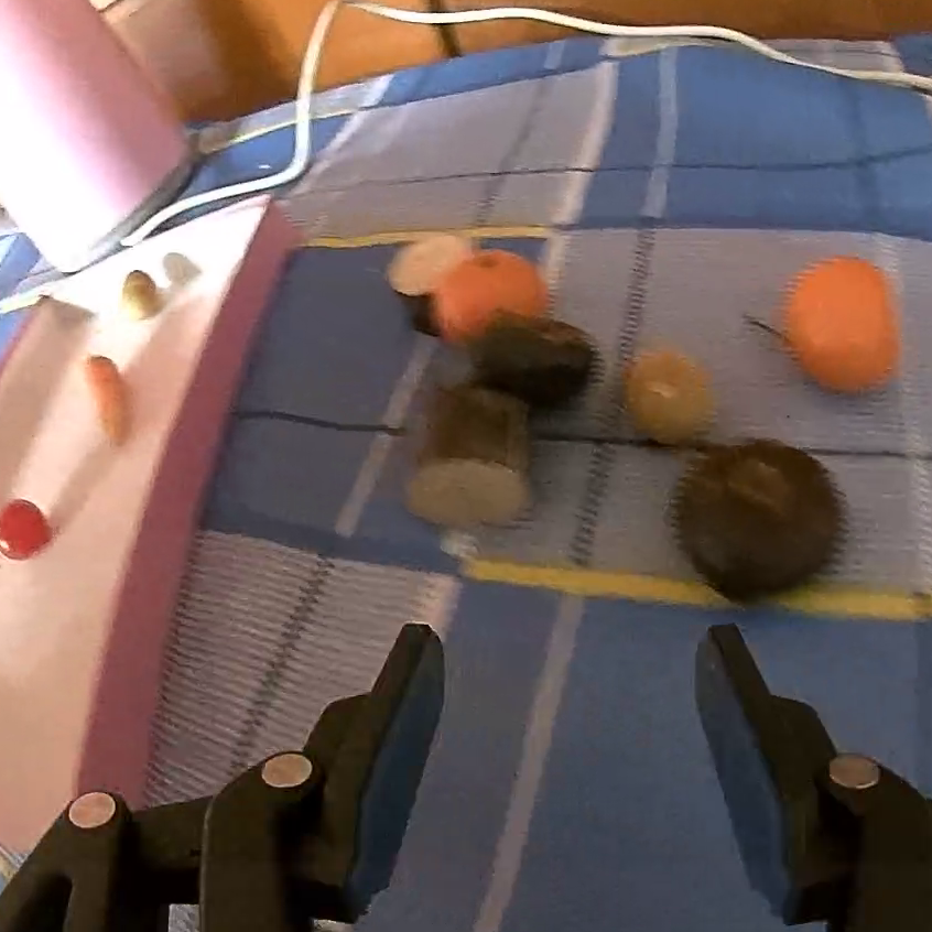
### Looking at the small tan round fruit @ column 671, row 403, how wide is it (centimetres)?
2.4 cm.

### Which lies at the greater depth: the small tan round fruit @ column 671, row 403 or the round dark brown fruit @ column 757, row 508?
The small tan round fruit.

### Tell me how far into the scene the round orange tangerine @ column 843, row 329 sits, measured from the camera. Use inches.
6.9 in.

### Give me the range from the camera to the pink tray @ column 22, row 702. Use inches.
7.1 in.

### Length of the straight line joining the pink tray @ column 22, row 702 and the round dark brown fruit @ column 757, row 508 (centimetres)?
26.2 cm.

